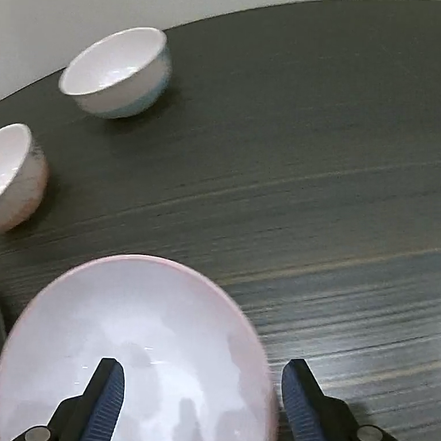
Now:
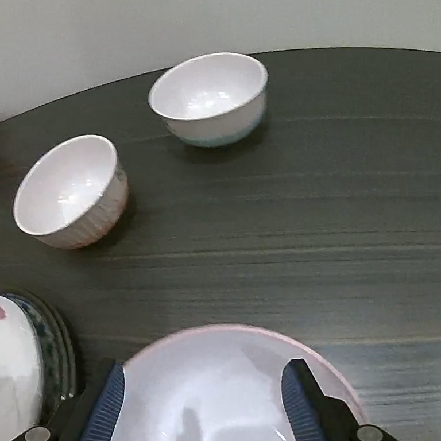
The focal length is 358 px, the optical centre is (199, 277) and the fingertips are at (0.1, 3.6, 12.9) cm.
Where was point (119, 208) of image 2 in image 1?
[38, 185]
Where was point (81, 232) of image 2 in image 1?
[5, 212]
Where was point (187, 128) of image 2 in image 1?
[95, 102]
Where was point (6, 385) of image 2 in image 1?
out of view
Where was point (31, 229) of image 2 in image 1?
out of view
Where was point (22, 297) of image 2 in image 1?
out of view
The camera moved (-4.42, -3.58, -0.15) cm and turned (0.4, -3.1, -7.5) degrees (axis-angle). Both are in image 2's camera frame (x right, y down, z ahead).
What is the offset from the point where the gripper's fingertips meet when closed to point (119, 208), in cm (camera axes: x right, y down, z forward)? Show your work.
Match in image 1: (38, 185)
Lens distortion: too large to triangulate
Depth ≈ 27.9 cm
Right of the camera ≈ -6.4 cm
Down from the camera ≈ -5.5 cm
From the fingertips = (right, down, depth) − fingertips = (-6.4, -5.5, 27.9) − (0.1, 3.6, 12.9) = (-6.5, -9.1, 15.0) cm
Between the fingers? no
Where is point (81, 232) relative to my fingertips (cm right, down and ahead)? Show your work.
Match in image 1: (5, 212)
Lens distortion: too large to triangulate
Depth ≈ 26.3 cm
Right of the camera ≈ -9.0 cm
Down from the camera ≈ -3.4 cm
From the fingertips = (right, down, depth) − fingertips = (-9.0, -3.4, 26.3) − (0.1, 3.6, 12.9) = (-9.1, -7.0, 13.4) cm
Between the fingers? no
